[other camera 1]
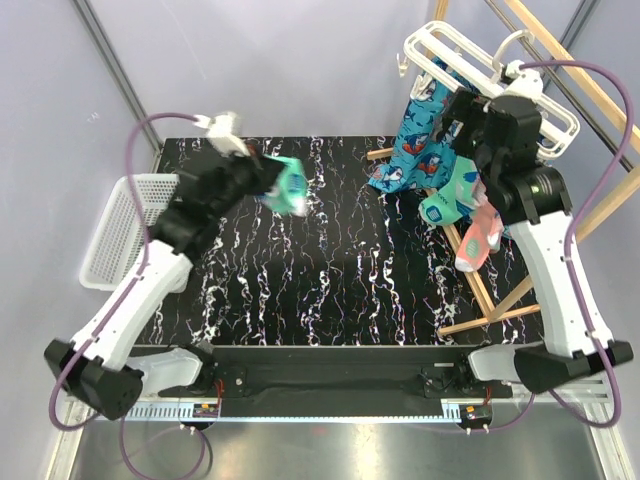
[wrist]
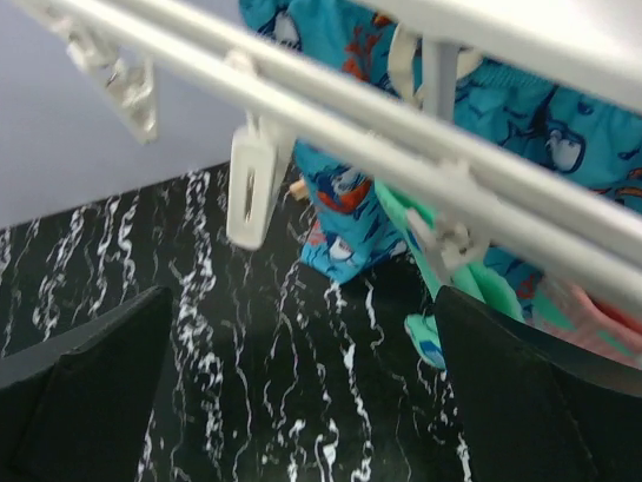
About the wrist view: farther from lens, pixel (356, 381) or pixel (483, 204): pixel (356, 381)
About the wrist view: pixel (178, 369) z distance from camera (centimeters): 61.9
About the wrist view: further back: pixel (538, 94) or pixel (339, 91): pixel (538, 94)
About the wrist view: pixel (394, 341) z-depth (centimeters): 55.4
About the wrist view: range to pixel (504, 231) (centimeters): 11.1
